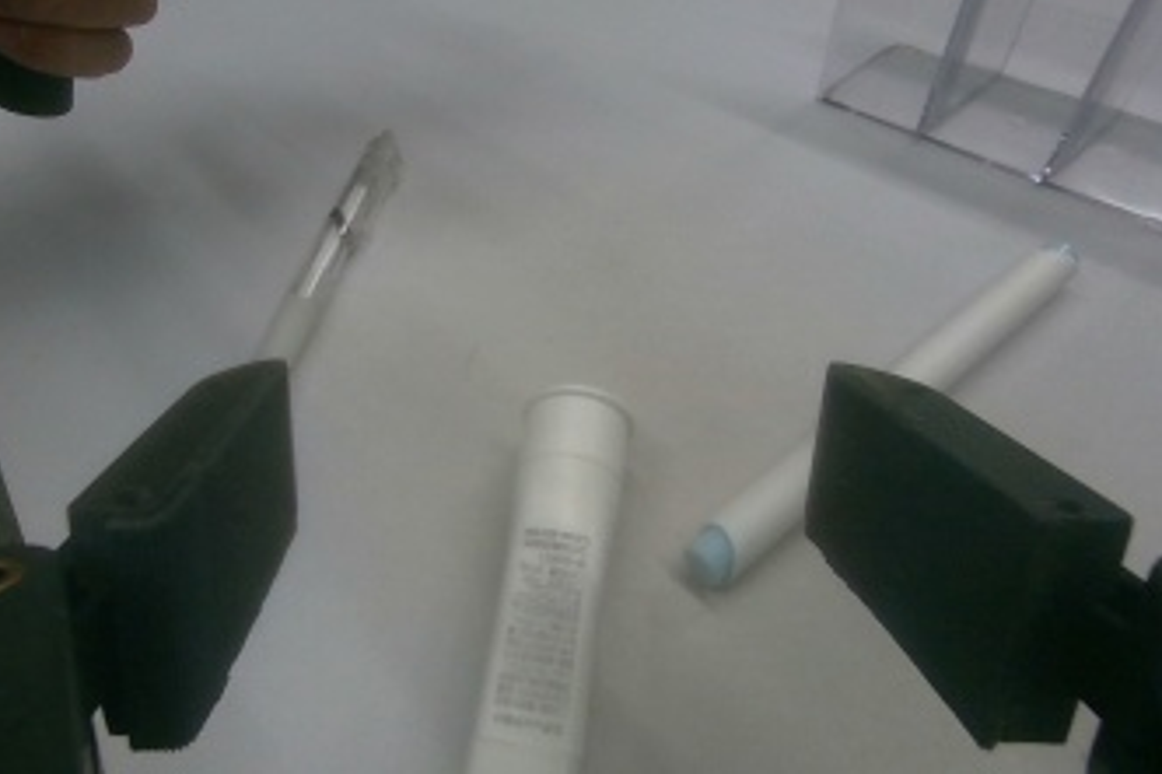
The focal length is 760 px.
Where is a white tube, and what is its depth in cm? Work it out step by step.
Pixel: (551, 583)
Edges: (505, 577), (598, 593)
Size in pixels = √((598 − 505)² + (593 − 577)²) = 94 px
True size ≈ 1.8 cm
Distance from the camera = focal length × true size ÷ size in pixels = 760 × 1.8 ÷ 94 = 14.6 cm
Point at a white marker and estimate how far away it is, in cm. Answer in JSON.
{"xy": [985, 327], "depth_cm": 19.4}
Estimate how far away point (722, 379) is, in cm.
20.5
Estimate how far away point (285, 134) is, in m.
0.310
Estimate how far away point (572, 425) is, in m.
0.169
